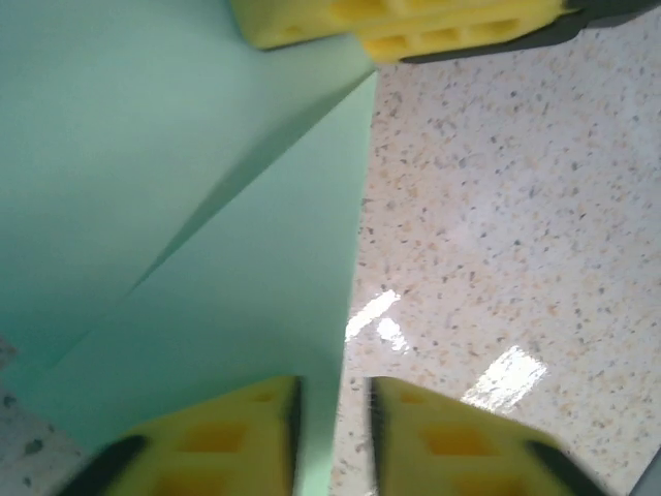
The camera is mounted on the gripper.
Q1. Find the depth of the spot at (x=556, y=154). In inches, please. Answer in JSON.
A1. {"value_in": 6.5}

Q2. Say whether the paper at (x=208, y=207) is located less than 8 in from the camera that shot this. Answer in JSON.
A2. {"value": true}

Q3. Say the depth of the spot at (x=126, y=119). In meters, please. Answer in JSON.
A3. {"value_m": 0.088}

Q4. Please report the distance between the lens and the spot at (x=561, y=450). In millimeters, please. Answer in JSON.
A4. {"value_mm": 59}

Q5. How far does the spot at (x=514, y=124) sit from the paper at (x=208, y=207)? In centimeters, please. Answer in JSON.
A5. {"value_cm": 12.2}

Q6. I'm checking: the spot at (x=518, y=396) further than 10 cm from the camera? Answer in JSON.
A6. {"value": true}

